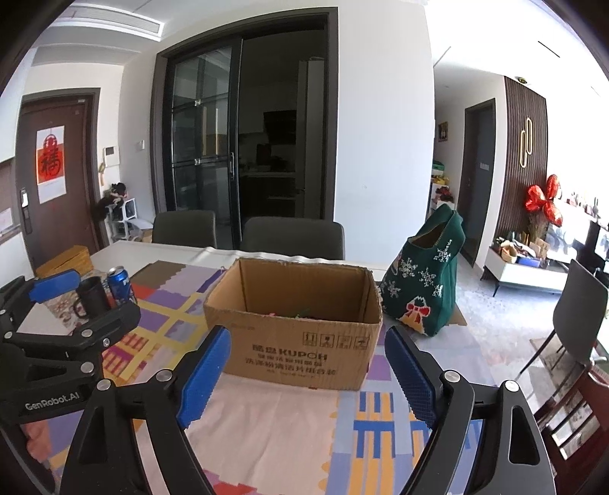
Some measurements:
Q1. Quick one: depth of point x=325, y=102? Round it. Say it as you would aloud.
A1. One hundred twenty centimetres.

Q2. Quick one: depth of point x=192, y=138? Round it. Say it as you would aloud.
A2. One hundred fifty-two centimetres.

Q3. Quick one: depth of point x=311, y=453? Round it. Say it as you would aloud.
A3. Twenty-three centimetres.

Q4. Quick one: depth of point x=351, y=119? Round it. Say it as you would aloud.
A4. One hundred eighteen centimetres.

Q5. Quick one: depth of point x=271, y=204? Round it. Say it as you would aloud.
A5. Three hundred fifty-two centimetres.

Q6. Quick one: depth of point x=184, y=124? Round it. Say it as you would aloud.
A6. One hundred forty-seven centimetres.

